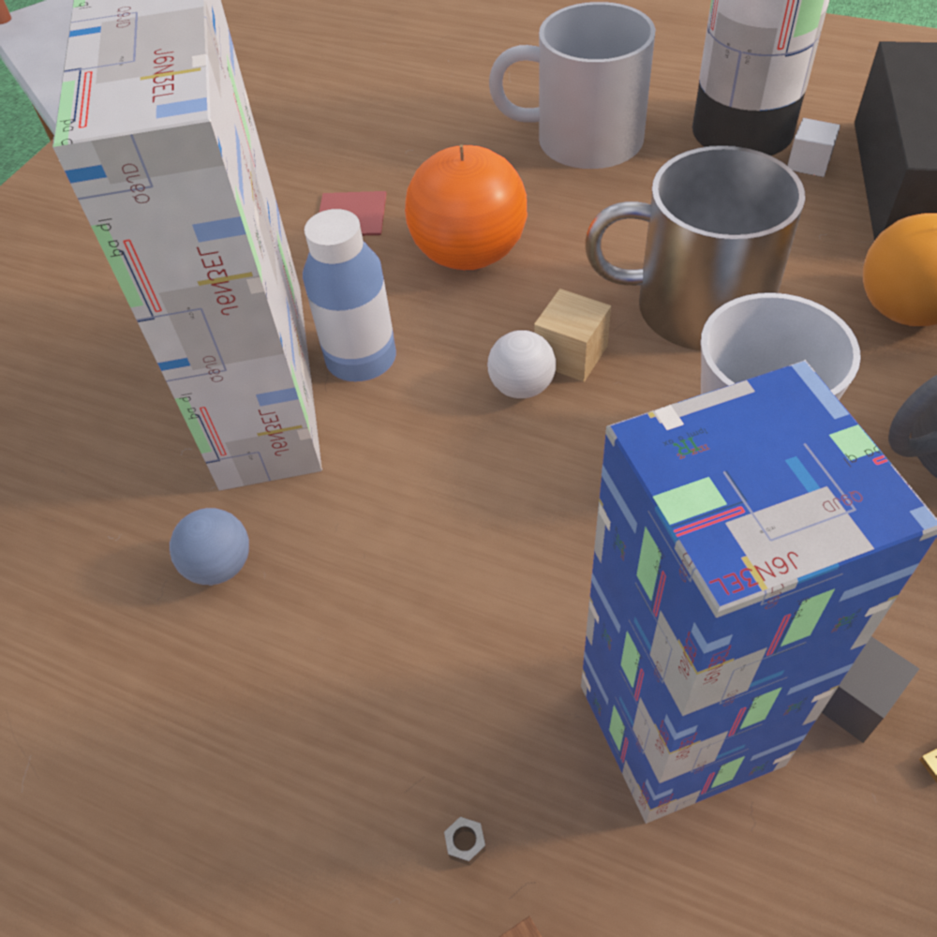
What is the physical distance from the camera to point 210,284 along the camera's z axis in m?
0.405

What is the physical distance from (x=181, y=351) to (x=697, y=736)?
0.938ft

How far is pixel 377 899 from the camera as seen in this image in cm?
38.7

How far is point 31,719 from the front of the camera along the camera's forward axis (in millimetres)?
445

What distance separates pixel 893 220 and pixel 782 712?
0.384 m

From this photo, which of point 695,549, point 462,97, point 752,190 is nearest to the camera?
point 695,549

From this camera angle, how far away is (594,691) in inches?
16.22

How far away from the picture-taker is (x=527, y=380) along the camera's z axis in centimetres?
52.2

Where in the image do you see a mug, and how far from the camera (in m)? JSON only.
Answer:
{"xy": [587, 92], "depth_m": 0.630}

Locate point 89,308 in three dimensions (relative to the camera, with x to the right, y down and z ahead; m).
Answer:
(-0.257, -0.109, 0.619)

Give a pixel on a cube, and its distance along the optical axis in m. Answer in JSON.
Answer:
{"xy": [813, 147], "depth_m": 0.642}

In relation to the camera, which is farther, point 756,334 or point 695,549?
point 756,334

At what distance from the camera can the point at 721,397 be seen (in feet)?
0.924

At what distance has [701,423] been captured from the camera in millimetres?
276

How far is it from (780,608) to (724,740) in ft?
0.348

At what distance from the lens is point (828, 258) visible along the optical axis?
0.605 m

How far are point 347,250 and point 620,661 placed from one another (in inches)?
10.65

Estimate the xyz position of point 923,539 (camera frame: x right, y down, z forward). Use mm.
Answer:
(126, 20, 253)

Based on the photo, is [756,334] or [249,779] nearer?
[249,779]
